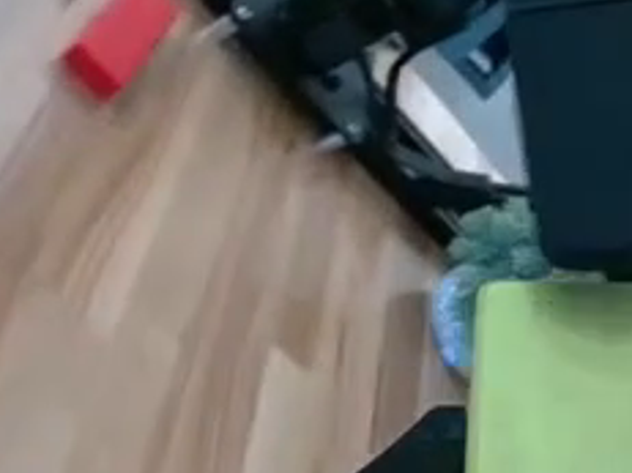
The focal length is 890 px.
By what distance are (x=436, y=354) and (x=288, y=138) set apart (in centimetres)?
18.1

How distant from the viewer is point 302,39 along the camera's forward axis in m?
0.603

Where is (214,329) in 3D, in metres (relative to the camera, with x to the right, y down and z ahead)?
(-0.049, 0.048, 0.472)

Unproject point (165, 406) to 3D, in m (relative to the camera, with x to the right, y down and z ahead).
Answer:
(-0.066, 0.078, 0.426)

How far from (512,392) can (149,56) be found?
0.451 m

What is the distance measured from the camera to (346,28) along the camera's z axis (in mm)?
597

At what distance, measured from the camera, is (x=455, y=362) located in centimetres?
62.2

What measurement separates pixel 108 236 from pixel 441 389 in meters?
0.271

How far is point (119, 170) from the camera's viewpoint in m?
0.472

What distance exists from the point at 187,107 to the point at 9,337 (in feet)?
0.634

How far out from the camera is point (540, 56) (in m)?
0.111

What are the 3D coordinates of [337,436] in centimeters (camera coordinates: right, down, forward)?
(1.3, 11.4, 50.8)

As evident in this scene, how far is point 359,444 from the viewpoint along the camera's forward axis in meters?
0.520

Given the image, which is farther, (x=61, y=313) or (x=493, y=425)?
(x=61, y=313)

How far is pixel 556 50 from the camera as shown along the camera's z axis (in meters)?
0.110

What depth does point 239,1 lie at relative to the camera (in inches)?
22.90

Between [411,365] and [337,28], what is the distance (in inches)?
8.92

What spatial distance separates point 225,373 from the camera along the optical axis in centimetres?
46.5

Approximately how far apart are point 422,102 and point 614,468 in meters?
0.644
